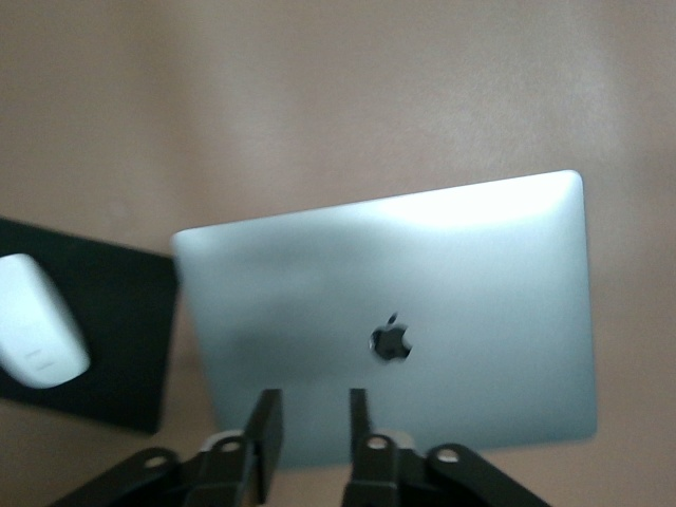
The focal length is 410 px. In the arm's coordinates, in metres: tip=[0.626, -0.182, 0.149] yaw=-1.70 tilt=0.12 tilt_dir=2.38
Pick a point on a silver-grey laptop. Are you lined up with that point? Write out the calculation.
Silver-grey laptop: pixel (306, 298)
Where the gripper would land: (341, 303)
Error right in the picture ≈ -0.027 m
Error up in the picture ≈ 0.005 m
Picture right, in the arm's axes = (cos(yaw), sin(yaw)) = (cos(-1.70), sin(-1.70)) = (-0.129, -0.992)
Picture up, in the arm's axes = (-sin(yaw), cos(yaw)) = (0.992, -0.129)
Move = error right × picture right + error up × picture up = -0.027 × (-0.129, -0.992) + 0.005 × (0.992, -0.129) = (0.008, 0.026) m
Goal = tip + move = (0.626, -0.182) + (0.008, 0.026) = (0.634, -0.156) m
Length of the move = √(0.008² + 0.026²) = 0.027 m
Lined up (within 0.02 m)? 0.027 ≥ 0.02, so no
